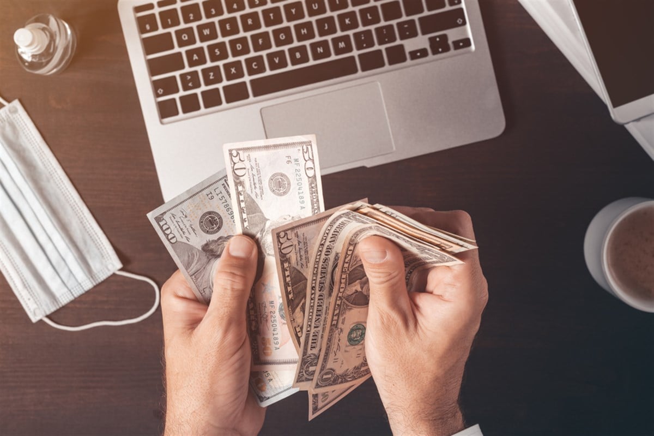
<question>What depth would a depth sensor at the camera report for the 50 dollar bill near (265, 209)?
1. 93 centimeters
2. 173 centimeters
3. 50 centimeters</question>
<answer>3.</answer>
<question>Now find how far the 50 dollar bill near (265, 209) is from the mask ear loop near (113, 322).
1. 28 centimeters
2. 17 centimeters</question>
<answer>2.</answer>
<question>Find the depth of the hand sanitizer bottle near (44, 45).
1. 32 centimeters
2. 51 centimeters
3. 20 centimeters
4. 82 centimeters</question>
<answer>2.</answer>
